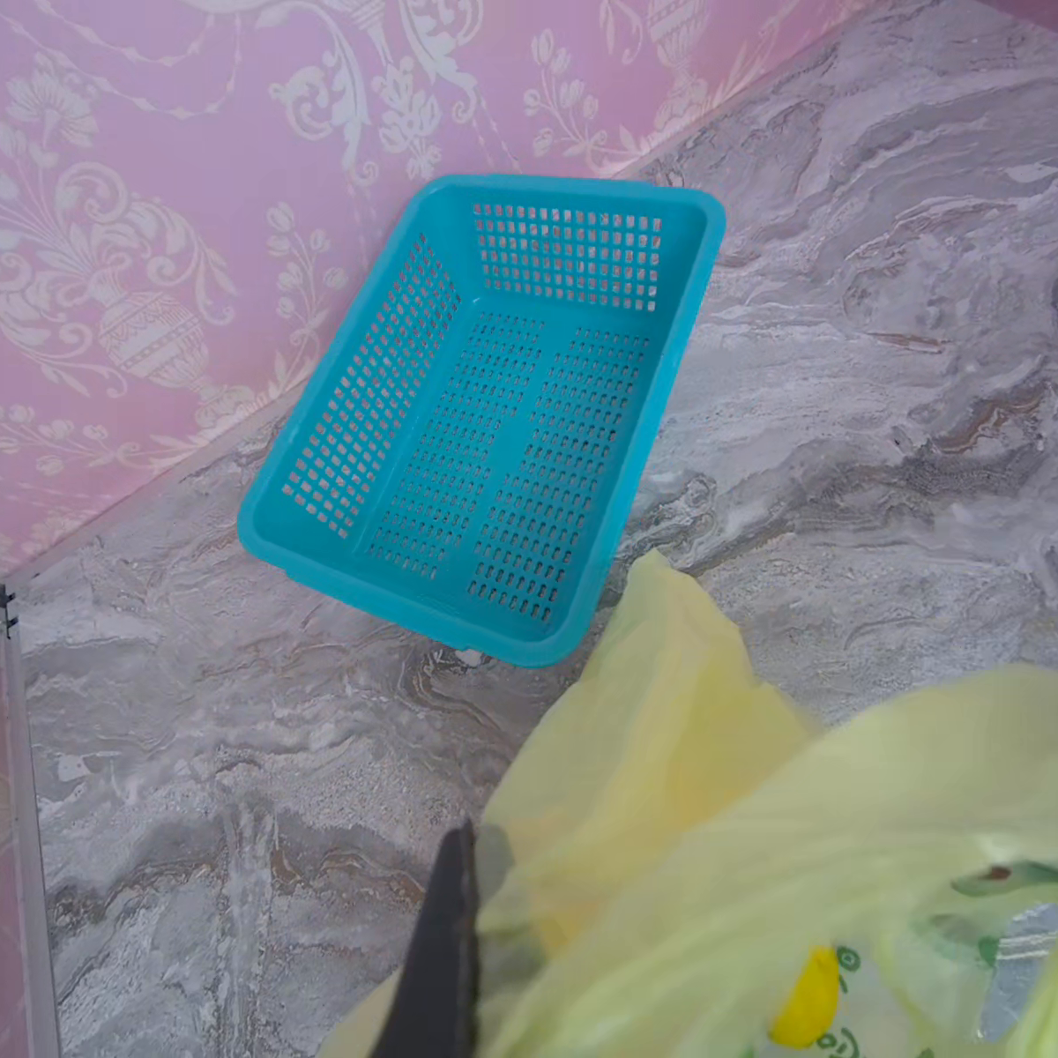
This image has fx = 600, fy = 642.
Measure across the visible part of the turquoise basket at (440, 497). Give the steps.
Physical size ≈ 35.3 cm
Edge pixels: (395, 622), (552, 179)
Size in the image = √((552 − 395)² + (622 − 179)²) = 470 px
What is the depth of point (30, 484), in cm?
57.7
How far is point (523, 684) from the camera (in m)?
0.434
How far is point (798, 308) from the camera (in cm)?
49.8
